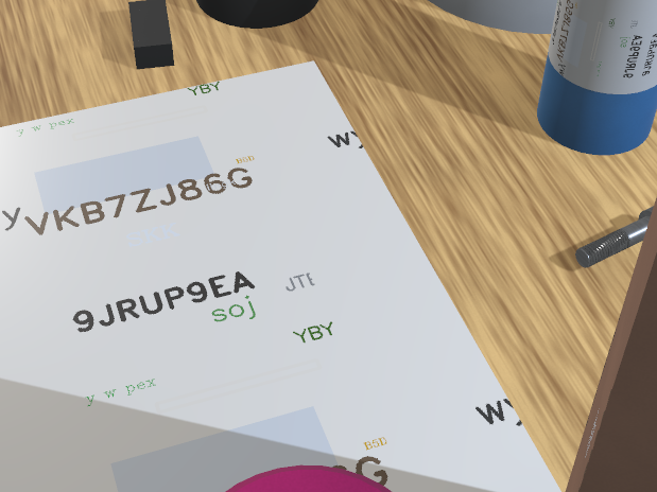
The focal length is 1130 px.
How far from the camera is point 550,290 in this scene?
1.711 feet

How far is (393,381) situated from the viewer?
0.48m

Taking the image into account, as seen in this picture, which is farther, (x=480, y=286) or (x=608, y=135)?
(x=608, y=135)

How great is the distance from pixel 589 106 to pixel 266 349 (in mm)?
207

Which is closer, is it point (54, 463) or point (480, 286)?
point (54, 463)

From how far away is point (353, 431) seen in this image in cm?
46.6

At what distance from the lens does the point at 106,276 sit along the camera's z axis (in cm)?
52.3

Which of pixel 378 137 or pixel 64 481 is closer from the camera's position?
pixel 64 481

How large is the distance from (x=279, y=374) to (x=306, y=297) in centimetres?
4.5

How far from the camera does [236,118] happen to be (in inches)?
23.73

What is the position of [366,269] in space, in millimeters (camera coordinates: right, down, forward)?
(18, 11, 528)

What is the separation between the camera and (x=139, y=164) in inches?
22.69

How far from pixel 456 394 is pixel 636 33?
0.19 metres

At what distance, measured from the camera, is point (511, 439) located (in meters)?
0.46

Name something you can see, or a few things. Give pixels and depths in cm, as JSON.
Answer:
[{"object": "bolt", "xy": [614, 242], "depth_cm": 52.6}, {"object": "block", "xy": [151, 34], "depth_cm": 62.9}]

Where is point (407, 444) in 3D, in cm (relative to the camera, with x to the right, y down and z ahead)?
(3.2, 8.1, 46.2)

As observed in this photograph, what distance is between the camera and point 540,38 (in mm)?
655

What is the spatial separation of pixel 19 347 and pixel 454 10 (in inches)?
12.95
